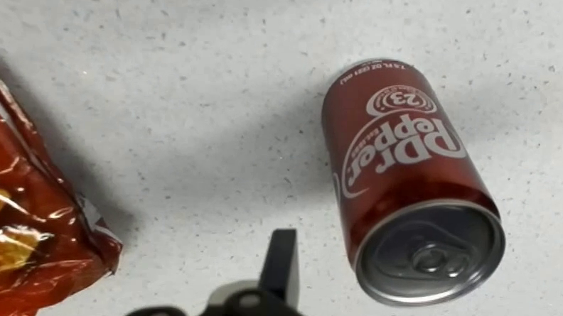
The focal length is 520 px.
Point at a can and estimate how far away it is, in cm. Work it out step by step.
Location: (425, 241)
Endpoints: (337, 198), (472, 163)
Span in the image = √((472 - 337)² + (198 - 163)²) = 139 px
Physical span ≈ 5.1 cm
Distance = focal length × physical span / span in the image = 520 × 5.1 / 139 = 19.1 cm
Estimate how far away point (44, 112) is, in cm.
24.0
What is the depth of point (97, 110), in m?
0.243
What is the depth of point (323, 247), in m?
0.320
